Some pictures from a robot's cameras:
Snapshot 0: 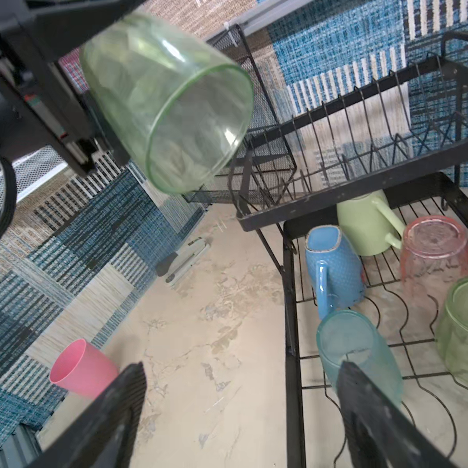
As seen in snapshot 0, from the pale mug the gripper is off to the left.
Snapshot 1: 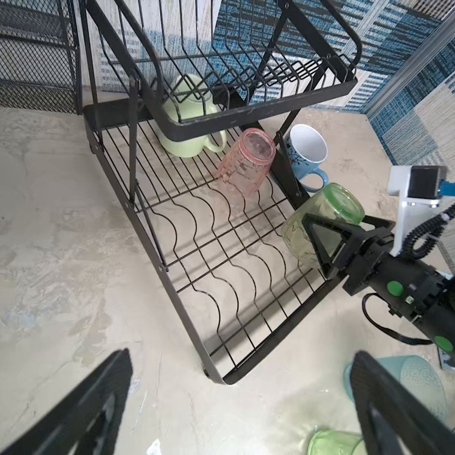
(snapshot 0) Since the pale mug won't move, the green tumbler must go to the right in the image to meet it.
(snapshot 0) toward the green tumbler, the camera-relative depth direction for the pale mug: closer
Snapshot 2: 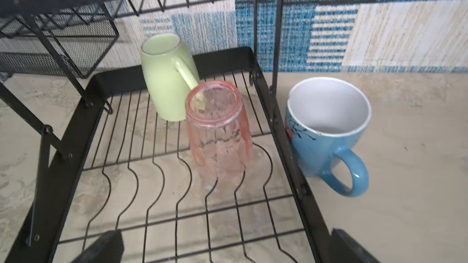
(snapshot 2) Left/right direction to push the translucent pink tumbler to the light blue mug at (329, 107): right.
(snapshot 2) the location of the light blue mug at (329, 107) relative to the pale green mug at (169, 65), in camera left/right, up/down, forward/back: 7.9 inches to the right, 2.1 inches down and 0.9 inches back
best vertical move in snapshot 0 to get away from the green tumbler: down
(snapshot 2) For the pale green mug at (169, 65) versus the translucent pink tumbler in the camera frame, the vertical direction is up.
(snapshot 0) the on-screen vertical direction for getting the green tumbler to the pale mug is down
